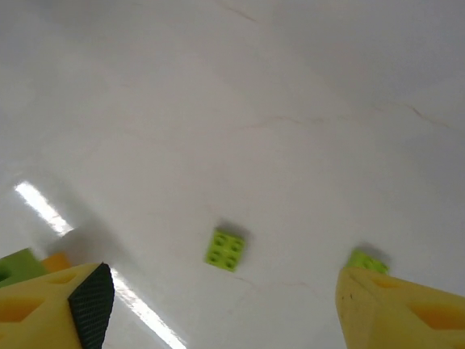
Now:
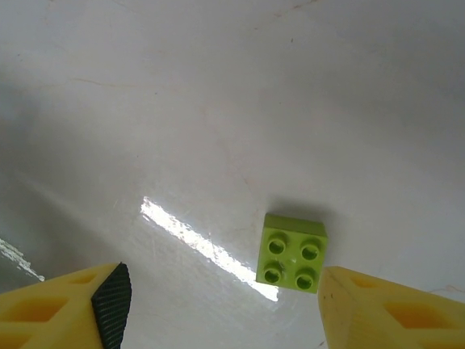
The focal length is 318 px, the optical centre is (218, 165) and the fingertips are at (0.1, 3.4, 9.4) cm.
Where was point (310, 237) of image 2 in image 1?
[237, 240]
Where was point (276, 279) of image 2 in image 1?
[215, 261]
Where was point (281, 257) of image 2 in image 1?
[220, 248]
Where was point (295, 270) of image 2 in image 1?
[226, 256]
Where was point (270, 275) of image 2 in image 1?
[212, 258]
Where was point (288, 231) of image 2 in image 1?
[226, 235]
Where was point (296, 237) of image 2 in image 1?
[229, 239]
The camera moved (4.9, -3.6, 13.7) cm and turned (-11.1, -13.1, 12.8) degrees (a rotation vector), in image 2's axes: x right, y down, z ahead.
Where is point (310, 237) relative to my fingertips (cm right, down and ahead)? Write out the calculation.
Same point in image 1: (237, 240)
Lens distortion: small
Corrected for the turn = (237, 240) rotated by (11.1, 13.1, -12.8) degrees = (320, 165)
Disparity in y = 165 - 237 = -72 px
Pixels from centre = 165 - 165 = 0 px
Depth = (focal length * move down - pixels from centre * move ahead) / disparity = (318 * (-3.6) - 0 * 13.7) / (-72) = (-1144.8 - 0) / (-72) = -1144.8 / (-72) = 15.9 cm
Right of the camera = (x - centre x) * depth / focal length = (310 - 218) * 15.9 / 318 = 4.6 cm
Down from the camera = (y - centre y) * depth / focal length = (237 - 165) * 15.9 / 318 = 3.6 cm
Offset = (right, down, depth) - fingertips = (4.6, 3.6, 15.9) - (0.1, 3.4, 9.4) = (4.5, 0.2, 6.5) cm
Between the fingers? no
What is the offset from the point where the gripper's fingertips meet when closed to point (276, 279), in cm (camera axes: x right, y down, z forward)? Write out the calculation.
Same point in image 1: (215, 261)
Lens distortion: small
Corrected for the turn = (215, 261) rotated by (11.1, 13.1, -12.8) degrees = (302, 189)
Disparity in y = 189 - 279 = -90 px
Pixels from centre = 189 - 165 = 24 px
Depth = (focal length * move down - pixels from centre * move ahead) / disparity = (318 * (-3.6) - 24 * 13.7) / (-90) = (-1144.8 - 328.8) / (-90) = -1473.6 / (-90) = 16.4 cm
Right of the camera = (x - centre x) * depth / focal length = (276 - 218) * 16.4 / 318 = 3.0 cm
Down from the camera = (y - centre y) * depth / focal length = (279 - 165) * 16.4 / 318 = 5.9 cm
Offset = (right, down, depth) - fingertips = (3.0, 5.9, 16.4) - (0.1, 3.4, 9.4) = (2.9, 2.5, 7.0) cm
Between the fingers? no
